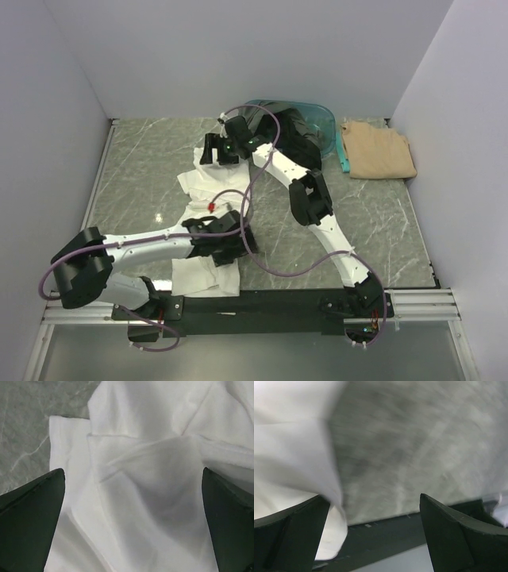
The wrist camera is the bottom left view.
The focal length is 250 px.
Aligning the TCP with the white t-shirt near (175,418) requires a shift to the right.
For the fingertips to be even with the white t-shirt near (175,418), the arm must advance 3.3 cm.
